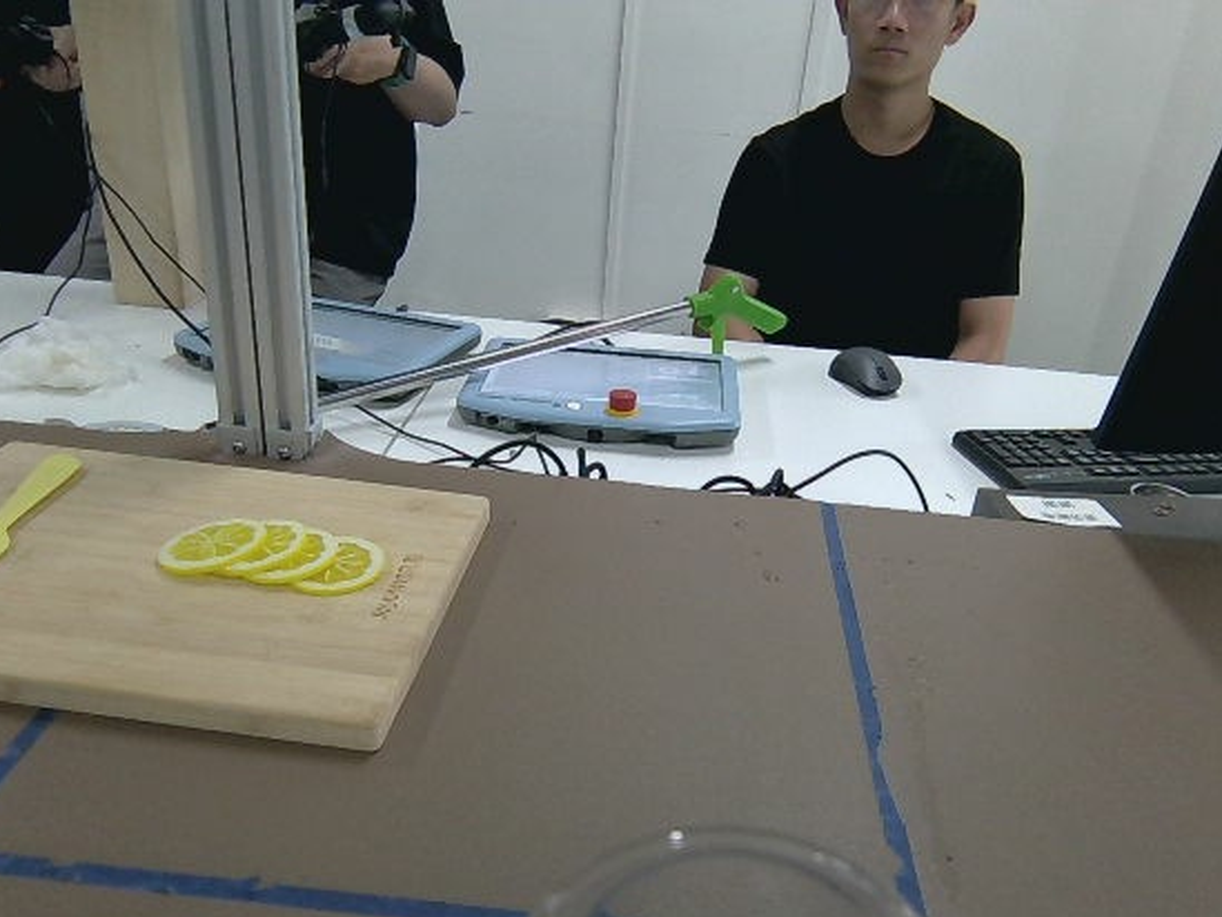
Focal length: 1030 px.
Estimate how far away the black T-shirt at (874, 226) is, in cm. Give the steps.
Real span: about 46.6 cm
Endpoints: (719, 217), (1019, 235)
Span in pixels = sqrt((1019 - 719)^2 + (235 - 217)^2) = 301 px
Distance from the camera = focal length * real span / span in pixels = 1030 * 46.6 / 301 = 159.5 cm
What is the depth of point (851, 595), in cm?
63.8
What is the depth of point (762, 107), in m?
2.401
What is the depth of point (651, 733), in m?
0.508
